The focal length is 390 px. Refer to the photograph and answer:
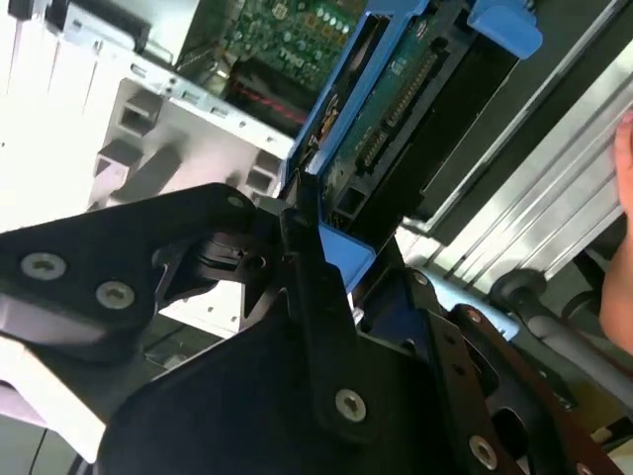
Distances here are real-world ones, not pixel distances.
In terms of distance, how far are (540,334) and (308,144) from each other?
490 mm

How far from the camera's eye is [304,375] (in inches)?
2.83

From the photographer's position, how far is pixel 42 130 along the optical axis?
46.5 centimetres

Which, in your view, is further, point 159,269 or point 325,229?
point 325,229

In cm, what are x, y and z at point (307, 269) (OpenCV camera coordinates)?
(-0.2, 0.8, 9.0)

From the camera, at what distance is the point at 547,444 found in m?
0.084

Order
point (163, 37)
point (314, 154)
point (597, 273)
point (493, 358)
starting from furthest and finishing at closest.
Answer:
point (597, 273), point (163, 37), point (314, 154), point (493, 358)

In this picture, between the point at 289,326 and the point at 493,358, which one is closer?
the point at 289,326

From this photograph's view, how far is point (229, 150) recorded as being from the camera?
1.549 ft

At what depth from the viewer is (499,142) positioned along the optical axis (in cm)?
29.6

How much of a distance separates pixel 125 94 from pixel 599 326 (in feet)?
2.748

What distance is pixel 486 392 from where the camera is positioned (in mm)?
101

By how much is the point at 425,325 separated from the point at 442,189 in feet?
0.867

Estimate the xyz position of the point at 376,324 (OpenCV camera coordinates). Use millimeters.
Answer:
(19, 27, 121)

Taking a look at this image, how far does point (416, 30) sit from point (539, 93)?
0.672 ft

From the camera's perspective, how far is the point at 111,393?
6.2 cm

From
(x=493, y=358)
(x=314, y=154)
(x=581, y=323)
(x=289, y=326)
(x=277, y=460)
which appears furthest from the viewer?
(x=581, y=323)

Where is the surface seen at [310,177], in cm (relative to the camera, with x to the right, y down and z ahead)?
(-0.2, -2.2, 14.6)

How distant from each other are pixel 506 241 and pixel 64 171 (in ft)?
1.953

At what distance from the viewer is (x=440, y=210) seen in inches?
12.95

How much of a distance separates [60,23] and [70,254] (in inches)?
10.40

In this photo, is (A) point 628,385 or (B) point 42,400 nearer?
(B) point 42,400

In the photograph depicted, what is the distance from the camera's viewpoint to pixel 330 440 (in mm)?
63
